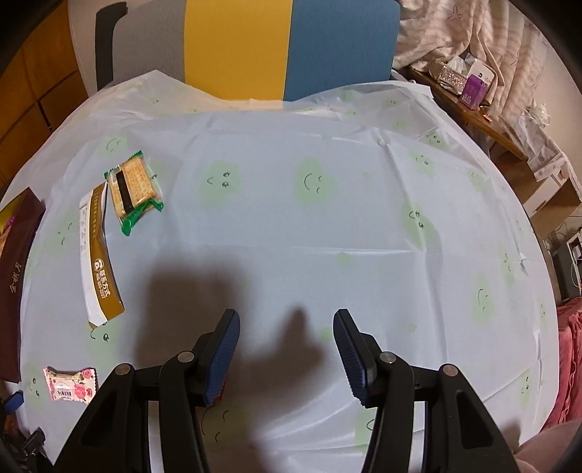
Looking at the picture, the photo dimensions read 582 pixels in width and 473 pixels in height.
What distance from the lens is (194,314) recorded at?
0.156 metres

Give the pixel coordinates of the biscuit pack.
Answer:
(134, 192)

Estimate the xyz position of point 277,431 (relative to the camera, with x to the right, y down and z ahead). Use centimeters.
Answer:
(-0.6, 12.2, 11.9)

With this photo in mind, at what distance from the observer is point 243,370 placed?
0.461ft

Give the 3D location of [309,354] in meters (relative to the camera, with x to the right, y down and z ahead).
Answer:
(0.017, 0.073, 0.150)

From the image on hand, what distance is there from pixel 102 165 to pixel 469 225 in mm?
513

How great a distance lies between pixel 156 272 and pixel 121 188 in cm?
11.2

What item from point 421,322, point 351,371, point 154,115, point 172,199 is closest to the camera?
point 351,371

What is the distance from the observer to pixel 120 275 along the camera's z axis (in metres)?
0.162

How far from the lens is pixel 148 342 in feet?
0.461

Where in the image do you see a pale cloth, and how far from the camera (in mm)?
[327, 254], 189 mm

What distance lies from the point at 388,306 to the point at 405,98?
0.644 metres

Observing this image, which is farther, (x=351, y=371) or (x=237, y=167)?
(x=237, y=167)

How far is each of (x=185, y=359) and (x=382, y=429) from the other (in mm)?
74

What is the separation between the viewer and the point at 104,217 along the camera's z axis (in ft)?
0.612

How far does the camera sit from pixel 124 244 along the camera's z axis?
0.578ft

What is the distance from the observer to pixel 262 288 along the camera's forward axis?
0.562 feet

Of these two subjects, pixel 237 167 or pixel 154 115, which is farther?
pixel 154 115

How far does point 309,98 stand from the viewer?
2.111 feet
